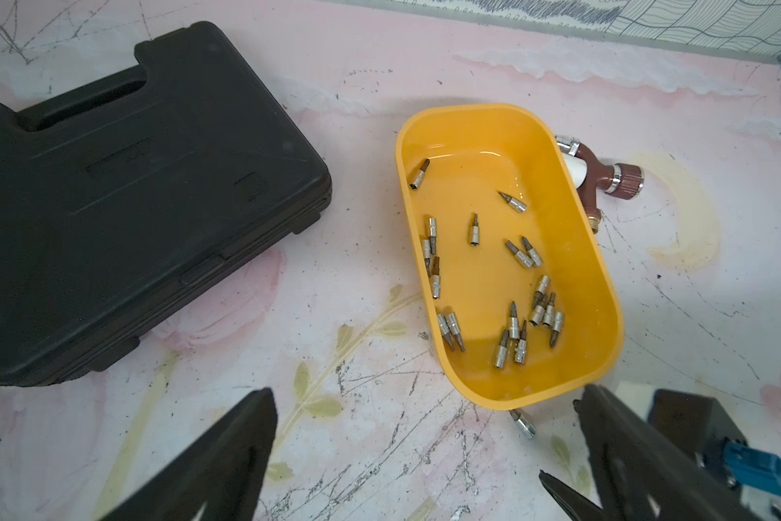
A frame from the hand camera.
Compute the distance along the gripper's forward axis from the finger tips to the black tool case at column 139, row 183. -> 15.7 cm
How far do you have to raise or lower the gripper, in its own frame, to point straight at the black tool case? -> up: 0.7 cm
left or right to line up w/ the yellow box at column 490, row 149? -> right
